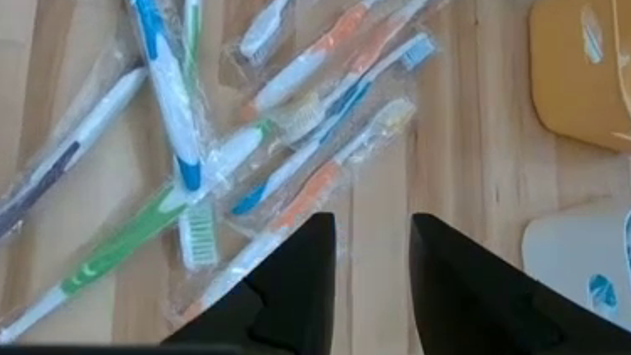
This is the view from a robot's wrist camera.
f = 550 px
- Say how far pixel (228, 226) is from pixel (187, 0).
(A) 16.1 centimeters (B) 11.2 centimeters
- (B)
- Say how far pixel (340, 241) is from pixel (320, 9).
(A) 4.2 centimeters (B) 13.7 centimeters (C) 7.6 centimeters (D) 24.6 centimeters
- (B)
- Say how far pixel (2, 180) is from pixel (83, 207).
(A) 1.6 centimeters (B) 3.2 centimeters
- (B)
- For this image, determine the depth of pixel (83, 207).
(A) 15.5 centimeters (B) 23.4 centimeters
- (B)
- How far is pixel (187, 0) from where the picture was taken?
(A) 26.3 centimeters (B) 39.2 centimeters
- (A)
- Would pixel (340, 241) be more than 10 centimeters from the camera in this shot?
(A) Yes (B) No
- (A)
